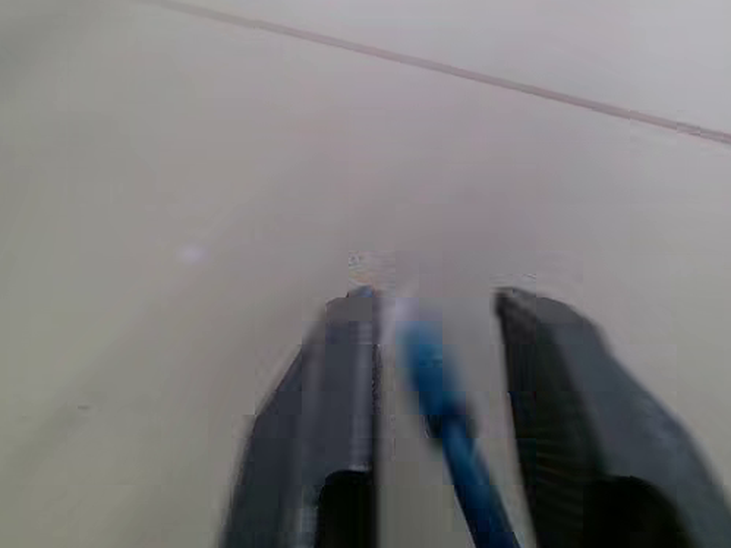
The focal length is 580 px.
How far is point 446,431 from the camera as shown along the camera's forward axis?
87 mm

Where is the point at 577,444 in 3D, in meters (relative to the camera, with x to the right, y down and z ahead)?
(0.024, 0.019, 0.065)

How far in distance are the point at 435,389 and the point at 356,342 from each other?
23 mm

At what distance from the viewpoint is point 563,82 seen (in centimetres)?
16.3

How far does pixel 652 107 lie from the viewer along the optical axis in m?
0.154

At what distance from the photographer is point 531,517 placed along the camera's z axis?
0.075 m

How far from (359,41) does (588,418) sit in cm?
15.5

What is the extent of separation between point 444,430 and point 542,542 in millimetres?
21

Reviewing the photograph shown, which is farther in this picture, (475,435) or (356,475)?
(475,435)

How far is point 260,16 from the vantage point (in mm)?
201

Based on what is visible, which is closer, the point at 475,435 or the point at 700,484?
the point at 700,484

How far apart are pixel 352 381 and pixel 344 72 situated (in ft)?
0.439

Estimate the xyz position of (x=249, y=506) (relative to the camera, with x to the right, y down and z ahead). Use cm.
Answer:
(-1.2, 2.4, 5.9)

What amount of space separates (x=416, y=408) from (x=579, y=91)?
111 mm

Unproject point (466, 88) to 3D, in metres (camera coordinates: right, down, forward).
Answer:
(0.029, -0.053, 0.167)

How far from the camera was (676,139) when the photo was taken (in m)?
0.146

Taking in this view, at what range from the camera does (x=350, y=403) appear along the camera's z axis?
65 millimetres

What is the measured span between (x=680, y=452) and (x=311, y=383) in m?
0.042

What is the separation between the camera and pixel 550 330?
0.260 ft

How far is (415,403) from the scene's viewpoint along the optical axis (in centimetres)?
9.2
